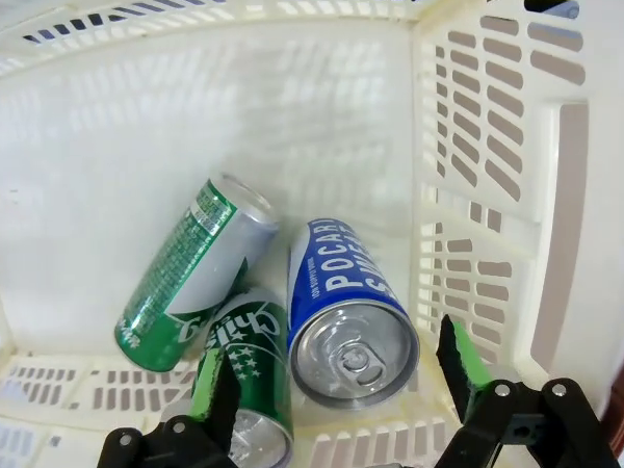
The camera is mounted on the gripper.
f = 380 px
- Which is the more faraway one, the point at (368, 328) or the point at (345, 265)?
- The point at (345, 265).
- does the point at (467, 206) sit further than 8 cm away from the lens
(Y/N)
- Y.
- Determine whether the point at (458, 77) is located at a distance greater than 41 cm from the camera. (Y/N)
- N.
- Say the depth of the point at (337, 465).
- 17.7 cm.
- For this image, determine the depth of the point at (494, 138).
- 15.6 cm.
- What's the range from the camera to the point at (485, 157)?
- 16.6 cm.
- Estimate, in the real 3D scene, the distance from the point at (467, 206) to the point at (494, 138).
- 4.5 cm.
